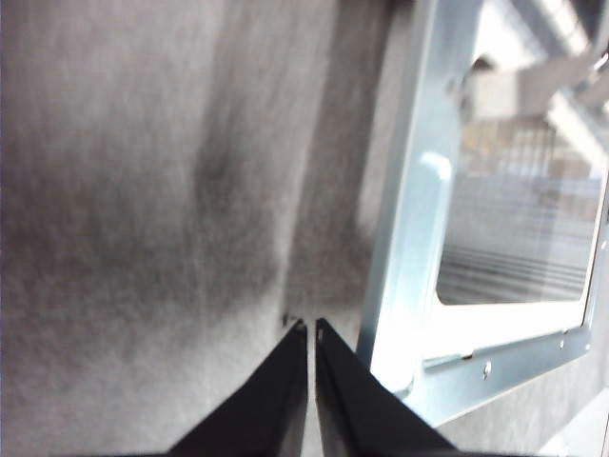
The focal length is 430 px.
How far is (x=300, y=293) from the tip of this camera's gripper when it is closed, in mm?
31

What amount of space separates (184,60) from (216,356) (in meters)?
0.085

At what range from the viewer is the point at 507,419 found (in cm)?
33.4

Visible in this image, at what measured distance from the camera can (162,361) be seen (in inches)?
4.67

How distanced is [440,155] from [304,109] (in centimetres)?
4.7

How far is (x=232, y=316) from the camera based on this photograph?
0.438 ft

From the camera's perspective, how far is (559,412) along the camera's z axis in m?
0.454

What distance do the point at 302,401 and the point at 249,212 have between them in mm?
58

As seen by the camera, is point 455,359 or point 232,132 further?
point 455,359

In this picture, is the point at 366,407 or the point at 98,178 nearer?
the point at 366,407

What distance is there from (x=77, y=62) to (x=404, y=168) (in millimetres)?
81

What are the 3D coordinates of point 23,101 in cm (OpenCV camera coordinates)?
(-5.9, -2.6, 8.9)

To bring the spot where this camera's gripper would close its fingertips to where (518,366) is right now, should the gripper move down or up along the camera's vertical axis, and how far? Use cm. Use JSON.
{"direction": "down", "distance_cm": 3.4}

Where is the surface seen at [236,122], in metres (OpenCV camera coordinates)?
(-0.022, -0.031, 0.126)

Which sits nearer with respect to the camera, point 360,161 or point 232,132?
point 232,132

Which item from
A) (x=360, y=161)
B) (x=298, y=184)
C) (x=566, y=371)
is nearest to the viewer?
(x=298, y=184)

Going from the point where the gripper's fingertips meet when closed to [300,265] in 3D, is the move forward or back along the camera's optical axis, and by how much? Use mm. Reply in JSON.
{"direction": "forward", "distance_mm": 28}

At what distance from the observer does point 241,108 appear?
0.414ft

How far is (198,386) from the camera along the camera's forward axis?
0.421 feet

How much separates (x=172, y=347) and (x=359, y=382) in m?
0.060

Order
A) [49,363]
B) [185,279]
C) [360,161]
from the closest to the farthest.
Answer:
1. [49,363]
2. [185,279]
3. [360,161]

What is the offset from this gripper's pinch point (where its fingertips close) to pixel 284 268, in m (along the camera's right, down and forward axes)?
(-0.010, -0.016, 0.023)

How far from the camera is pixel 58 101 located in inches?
3.67

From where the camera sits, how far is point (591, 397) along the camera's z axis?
56.3 centimetres

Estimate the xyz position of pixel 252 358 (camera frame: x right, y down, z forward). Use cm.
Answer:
(-1.9, 4.2, 14.1)

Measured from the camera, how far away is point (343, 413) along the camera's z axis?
7.5 centimetres

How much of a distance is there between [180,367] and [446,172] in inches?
3.78
